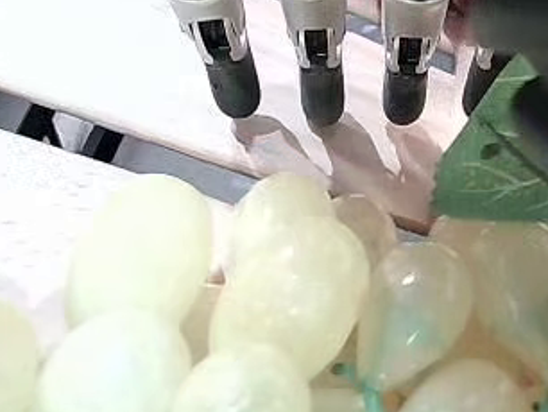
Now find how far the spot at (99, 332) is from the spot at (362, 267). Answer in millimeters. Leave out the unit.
50
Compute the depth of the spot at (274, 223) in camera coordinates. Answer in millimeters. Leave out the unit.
120
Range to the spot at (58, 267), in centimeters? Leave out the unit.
15.0
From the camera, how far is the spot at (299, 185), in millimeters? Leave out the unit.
133
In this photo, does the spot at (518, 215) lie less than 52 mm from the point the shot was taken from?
Nope.
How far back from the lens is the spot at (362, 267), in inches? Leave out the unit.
4.5
